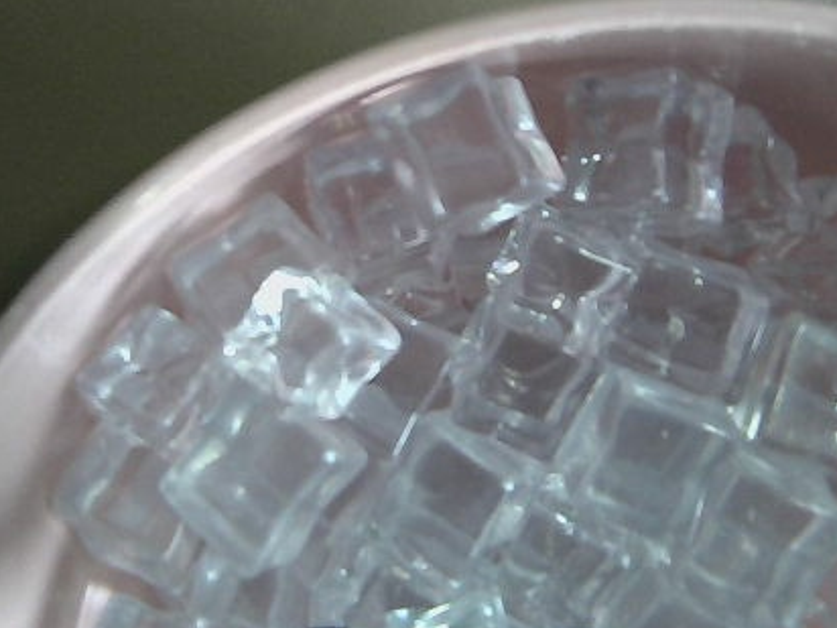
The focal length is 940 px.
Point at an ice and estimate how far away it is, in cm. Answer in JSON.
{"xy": [267, 464], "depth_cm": 15.2}
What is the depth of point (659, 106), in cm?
15.0
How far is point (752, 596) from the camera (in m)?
0.162
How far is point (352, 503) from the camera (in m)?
0.162
